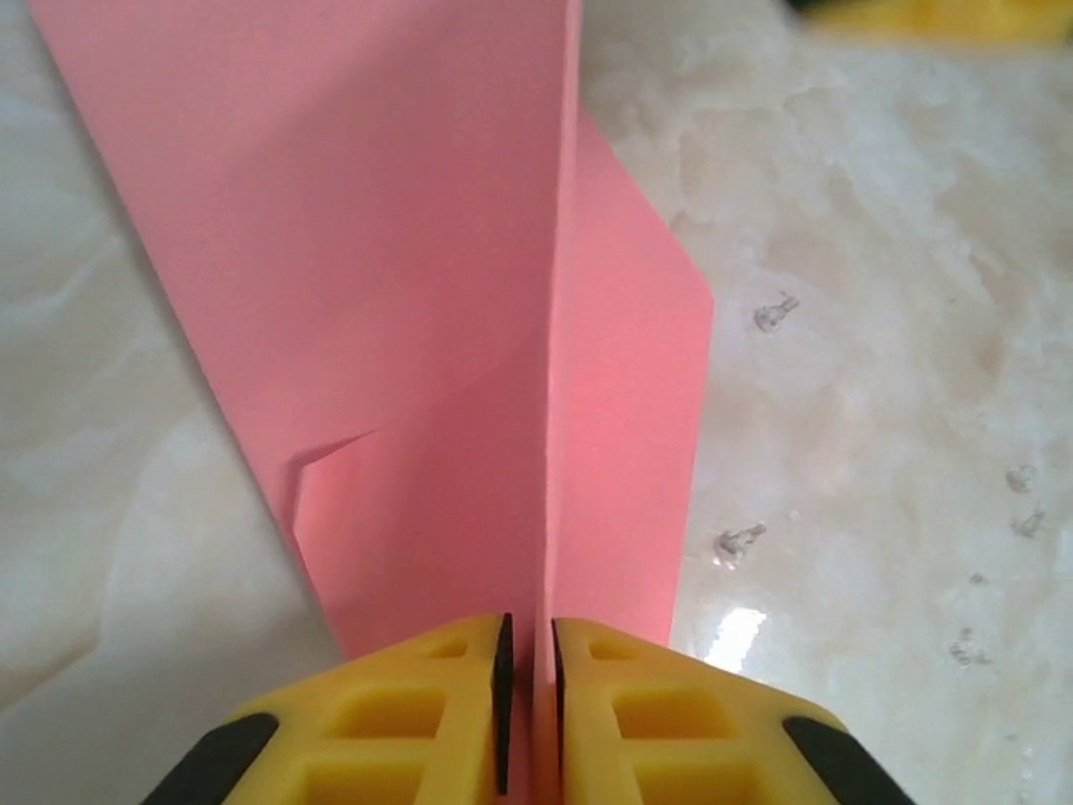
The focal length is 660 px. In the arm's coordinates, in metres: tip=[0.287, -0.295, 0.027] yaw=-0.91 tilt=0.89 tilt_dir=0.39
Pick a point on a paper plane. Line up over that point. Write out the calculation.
Paper plane: at (419, 252)
Where the gripper would land: (516, 650)
Offset right in the image ≈ -0.019 m
Offset up in the image ≈ 0.070 m
Image right, in the arm's axes = (cos(yaw), sin(yaw)) = (cos(-0.91), sin(-0.91)) = (0.614, -0.790)
Image up, in the arm's axes = (-sin(yaw), cos(yaw)) = (0.790, 0.614)
Move = offset right × image right + offset up × image up = -0.019 × (0.614, -0.790) + 0.070 × (0.790, 0.614) = (0.044, 0.058) m
Goal = tip + move = (0.287, -0.295) + (0.044, 0.058) = (0.331, -0.237) m
Length of the move = √(0.044² + 0.058²) = 0.073 m
Lined up before the move (within 0.02 m)? 0.073 ≥ 0.02, so no
